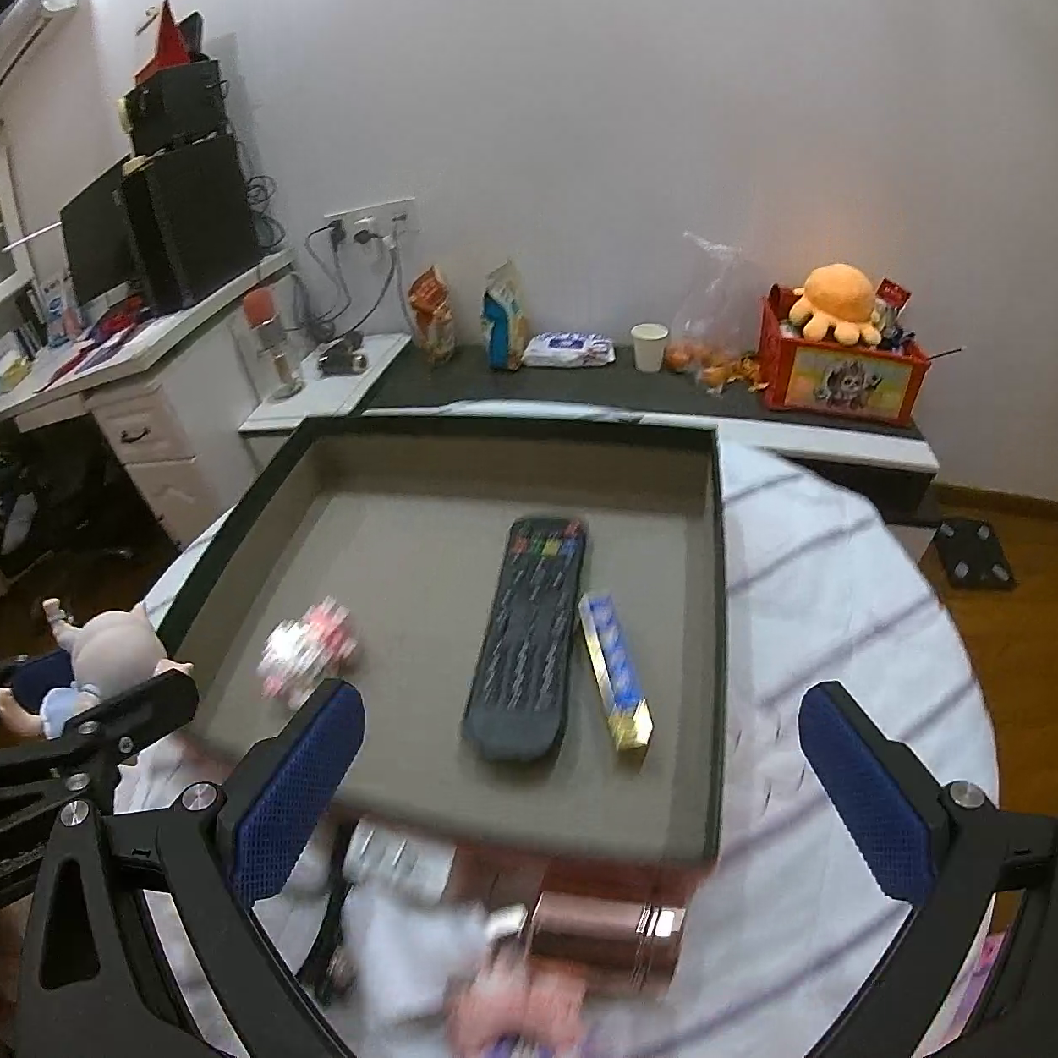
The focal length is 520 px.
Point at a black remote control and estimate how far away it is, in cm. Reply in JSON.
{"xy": [519, 689], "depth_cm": 22.4}
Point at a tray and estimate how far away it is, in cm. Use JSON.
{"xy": [392, 518], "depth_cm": 33.1}
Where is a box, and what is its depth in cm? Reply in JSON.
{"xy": [825, 376], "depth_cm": 87.9}
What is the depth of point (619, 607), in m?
0.275
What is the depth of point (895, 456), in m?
0.851
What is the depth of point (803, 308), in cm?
86.8
